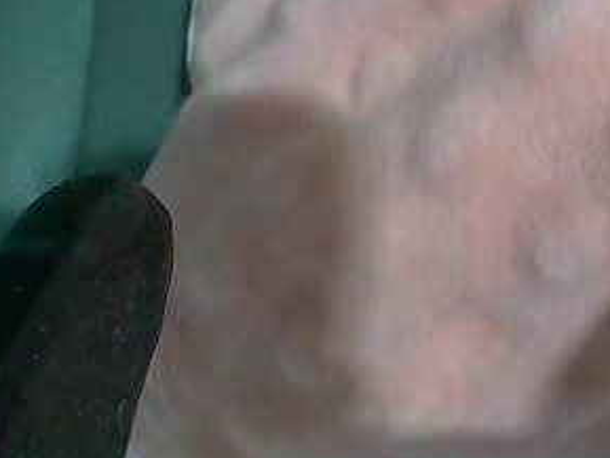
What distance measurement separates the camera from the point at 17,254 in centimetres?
8.5

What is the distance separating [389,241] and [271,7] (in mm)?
48

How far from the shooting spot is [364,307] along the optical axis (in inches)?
4.64

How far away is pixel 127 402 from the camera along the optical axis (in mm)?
95

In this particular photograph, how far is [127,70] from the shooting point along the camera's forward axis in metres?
0.253

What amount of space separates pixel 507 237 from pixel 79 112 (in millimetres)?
180

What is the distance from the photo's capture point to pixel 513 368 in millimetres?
113

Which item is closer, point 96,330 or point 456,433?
point 96,330

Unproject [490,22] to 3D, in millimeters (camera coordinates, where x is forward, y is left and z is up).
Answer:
(104, -23, 26)

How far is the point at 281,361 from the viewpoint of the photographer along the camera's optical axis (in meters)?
0.127

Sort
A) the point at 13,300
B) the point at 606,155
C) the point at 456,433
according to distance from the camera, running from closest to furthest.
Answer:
the point at 13,300 → the point at 606,155 → the point at 456,433

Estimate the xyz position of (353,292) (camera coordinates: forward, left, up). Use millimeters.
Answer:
(118, -7, -8)

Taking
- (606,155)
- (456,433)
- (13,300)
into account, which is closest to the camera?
(13,300)

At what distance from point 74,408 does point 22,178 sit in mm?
192

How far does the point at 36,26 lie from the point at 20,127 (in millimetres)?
32

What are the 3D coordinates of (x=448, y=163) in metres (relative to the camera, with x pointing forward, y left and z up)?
(0.107, -0.018, 0.008)

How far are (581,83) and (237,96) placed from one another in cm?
5.6

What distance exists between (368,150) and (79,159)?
0.159 meters

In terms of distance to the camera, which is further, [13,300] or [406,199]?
[406,199]

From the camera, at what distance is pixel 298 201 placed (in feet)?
0.399

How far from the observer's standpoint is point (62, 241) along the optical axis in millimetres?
85

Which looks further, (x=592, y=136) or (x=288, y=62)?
(x=288, y=62)

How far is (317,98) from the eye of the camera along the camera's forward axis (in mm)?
122
